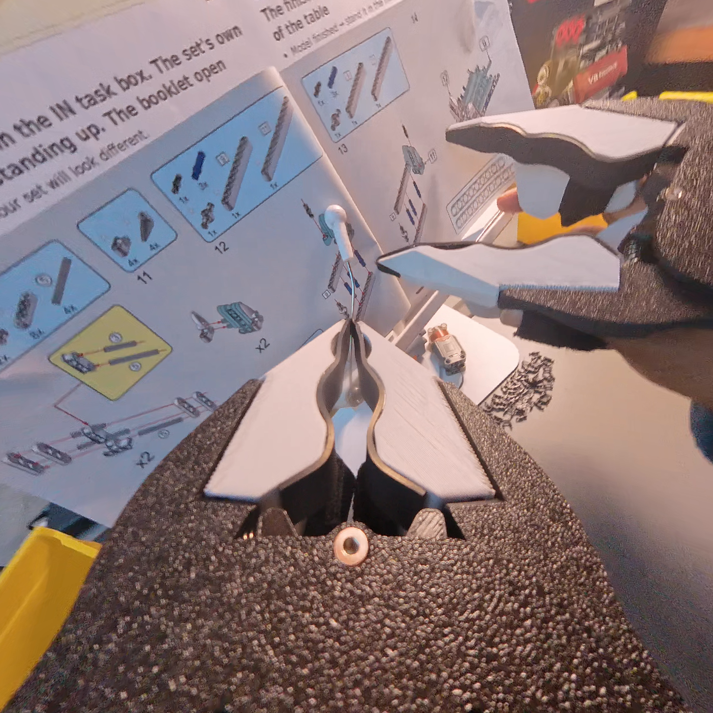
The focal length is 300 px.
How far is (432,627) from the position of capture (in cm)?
4.3

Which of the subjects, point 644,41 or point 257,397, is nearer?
point 257,397

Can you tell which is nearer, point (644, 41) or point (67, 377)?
point (67, 377)

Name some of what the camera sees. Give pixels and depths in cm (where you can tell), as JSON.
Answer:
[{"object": "thin metal wire", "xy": [352, 293]}, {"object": "open instruction booklet", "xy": [216, 216], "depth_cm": 11.7}]

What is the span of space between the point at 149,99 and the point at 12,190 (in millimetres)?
56

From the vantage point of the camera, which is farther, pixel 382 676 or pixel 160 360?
pixel 160 360

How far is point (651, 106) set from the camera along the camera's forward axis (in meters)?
0.13

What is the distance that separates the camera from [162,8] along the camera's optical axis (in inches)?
4.32

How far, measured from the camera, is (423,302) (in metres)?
0.19

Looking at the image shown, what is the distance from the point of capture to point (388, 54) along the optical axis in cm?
15.5

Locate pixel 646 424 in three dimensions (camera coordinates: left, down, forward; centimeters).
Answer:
(-25.2, 5.9, 25.9)

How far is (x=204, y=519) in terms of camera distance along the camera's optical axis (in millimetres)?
60

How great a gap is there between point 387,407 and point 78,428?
0.363 feet

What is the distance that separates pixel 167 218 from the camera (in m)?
0.11

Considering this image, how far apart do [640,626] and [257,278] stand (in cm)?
31.5

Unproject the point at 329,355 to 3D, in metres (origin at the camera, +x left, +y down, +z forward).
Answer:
(0.010, 0.000, 0.108)

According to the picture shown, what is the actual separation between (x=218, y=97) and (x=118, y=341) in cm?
10.6

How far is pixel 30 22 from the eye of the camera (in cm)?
9.4
